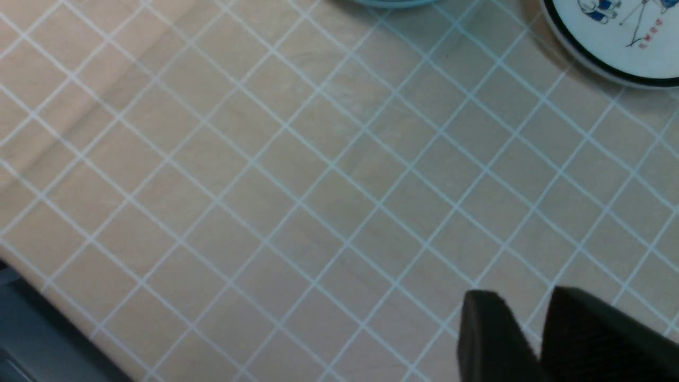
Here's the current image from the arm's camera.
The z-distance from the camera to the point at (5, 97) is 36cm.
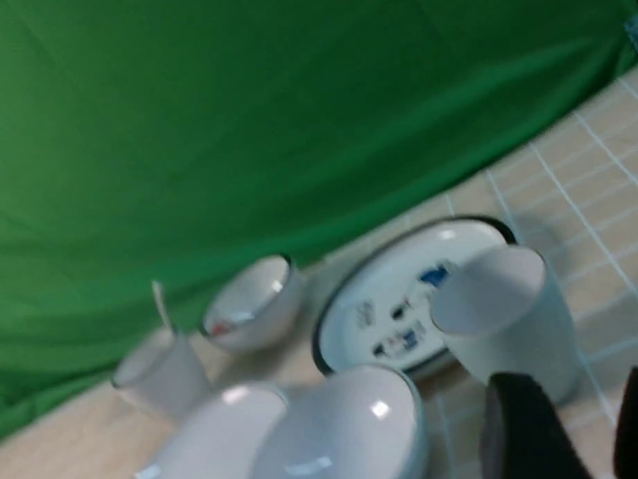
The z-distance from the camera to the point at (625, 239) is 44cm.
